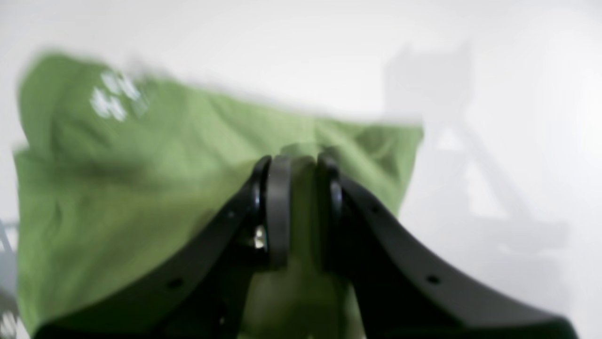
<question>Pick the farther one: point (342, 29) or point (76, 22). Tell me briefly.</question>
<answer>Of point (342, 29) and point (76, 22), the more distant from the viewpoint is point (76, 22).</answer>
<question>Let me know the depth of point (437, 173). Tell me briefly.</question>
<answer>Point (437, 173) has a depth from the camera of 138 millimeters.</answer>
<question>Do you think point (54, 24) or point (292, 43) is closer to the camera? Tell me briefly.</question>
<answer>Of point (54, 24) and point (292, 43), the shallower in depth is point (292, 43).</answer>
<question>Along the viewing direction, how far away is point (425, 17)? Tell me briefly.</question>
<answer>The camera is separated from point (425, 17) by 137 millimeters.</answer>
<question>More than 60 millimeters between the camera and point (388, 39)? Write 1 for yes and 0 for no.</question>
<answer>1</answer>
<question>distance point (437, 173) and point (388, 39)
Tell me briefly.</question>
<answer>Point (388, 39) lies at a distance from point (437, 173) of about 77 millimeters.</answer>
